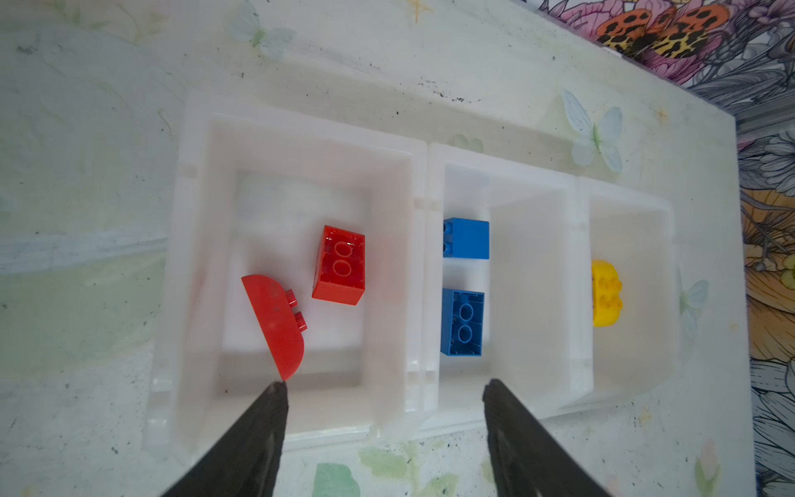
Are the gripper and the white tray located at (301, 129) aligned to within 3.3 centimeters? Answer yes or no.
no
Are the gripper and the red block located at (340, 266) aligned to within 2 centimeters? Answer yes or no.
no
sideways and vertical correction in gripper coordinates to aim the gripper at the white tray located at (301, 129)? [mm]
left: 41 millimeters; up: 71 millimeters
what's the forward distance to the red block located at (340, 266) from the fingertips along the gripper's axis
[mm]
around 103 millimeters
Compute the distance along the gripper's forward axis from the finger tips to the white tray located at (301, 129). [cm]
around 8.6 centimeters
